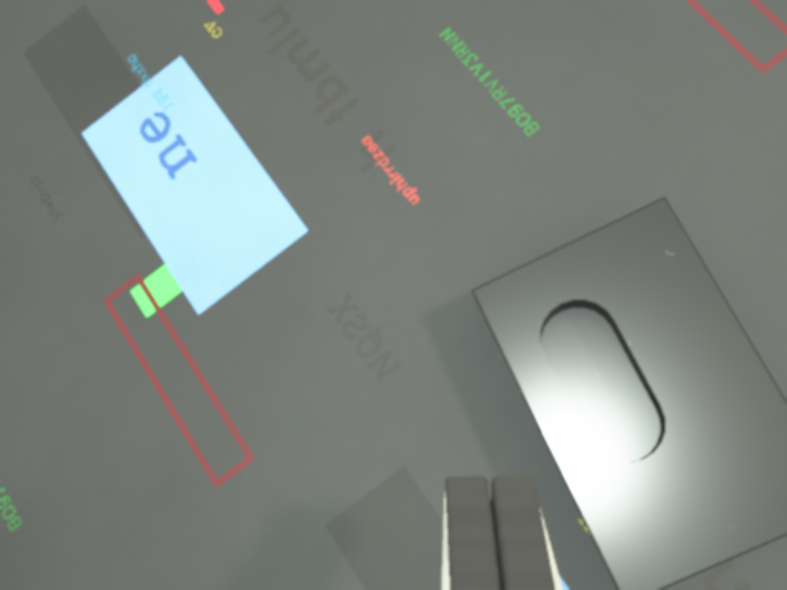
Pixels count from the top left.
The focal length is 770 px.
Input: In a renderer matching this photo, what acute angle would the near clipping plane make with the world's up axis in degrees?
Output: 73
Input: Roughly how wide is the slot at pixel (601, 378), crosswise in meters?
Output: 0.016
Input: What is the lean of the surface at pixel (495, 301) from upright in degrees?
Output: 90
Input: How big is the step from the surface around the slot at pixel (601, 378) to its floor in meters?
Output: 0.009
